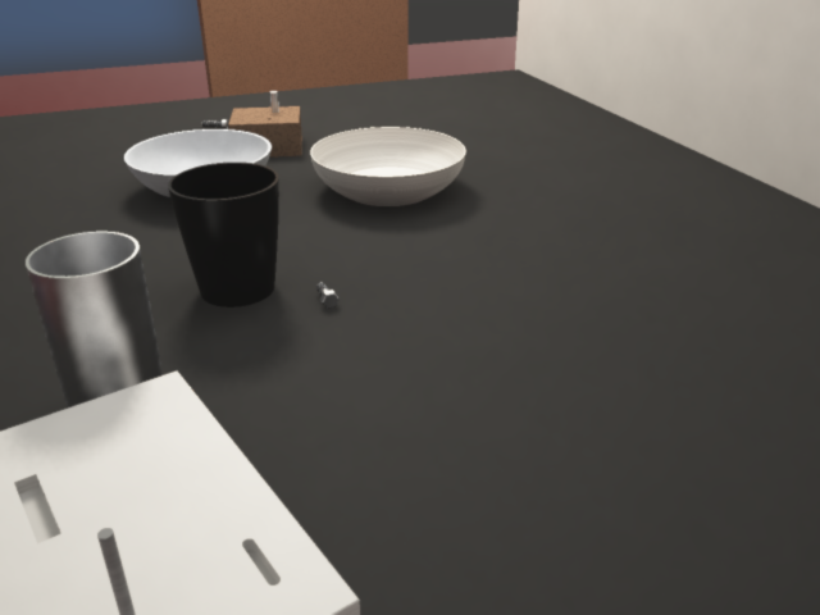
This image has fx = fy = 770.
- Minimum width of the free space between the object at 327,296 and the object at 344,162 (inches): 6 inches
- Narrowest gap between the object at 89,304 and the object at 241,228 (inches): 4 inches
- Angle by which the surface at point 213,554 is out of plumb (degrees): 90 deg
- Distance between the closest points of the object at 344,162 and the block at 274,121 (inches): 3 inches
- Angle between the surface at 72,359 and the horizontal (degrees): 89 deg
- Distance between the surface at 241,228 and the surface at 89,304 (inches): 6 inches
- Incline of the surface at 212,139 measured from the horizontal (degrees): 68 deg
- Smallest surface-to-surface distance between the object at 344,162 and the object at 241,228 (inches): 5 inches
